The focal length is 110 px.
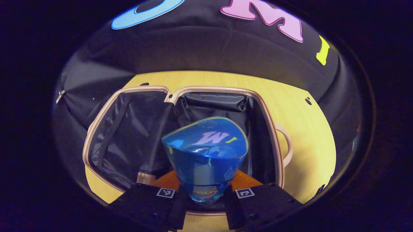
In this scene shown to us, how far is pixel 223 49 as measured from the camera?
28.2cm

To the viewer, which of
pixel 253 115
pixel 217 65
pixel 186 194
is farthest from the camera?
pixel 217 65

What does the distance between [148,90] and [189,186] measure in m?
0.265

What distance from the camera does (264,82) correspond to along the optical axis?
1.342 feet

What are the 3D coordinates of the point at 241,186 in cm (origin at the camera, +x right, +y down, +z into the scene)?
(3.4, 7.4, 7.2)

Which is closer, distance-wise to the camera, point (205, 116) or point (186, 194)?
point (186, 194)

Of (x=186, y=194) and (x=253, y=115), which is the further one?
(x=253, y=115)

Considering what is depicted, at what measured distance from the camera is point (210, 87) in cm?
23.6

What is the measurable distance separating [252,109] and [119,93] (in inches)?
15.74

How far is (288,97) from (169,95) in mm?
520

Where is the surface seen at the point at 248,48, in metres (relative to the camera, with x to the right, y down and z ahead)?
(0.149, -0.281, 0.260)

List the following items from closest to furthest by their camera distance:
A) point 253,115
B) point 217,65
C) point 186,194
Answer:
1. point 186,194
2. point 253,115
3. point 217,65

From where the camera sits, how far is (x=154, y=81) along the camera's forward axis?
366 mm

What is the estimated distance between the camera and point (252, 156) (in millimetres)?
206

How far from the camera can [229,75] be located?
40.3 centimetres

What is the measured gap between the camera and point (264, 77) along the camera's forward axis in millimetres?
409

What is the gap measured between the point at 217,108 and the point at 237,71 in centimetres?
26.4

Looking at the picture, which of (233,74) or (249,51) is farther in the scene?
(233,74)

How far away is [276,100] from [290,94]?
0.157 metres

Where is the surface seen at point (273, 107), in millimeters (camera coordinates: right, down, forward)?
(260, -45, 338)

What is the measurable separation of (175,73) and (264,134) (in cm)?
41.9

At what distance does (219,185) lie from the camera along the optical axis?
0.078 m

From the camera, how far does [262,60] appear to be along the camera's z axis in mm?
306
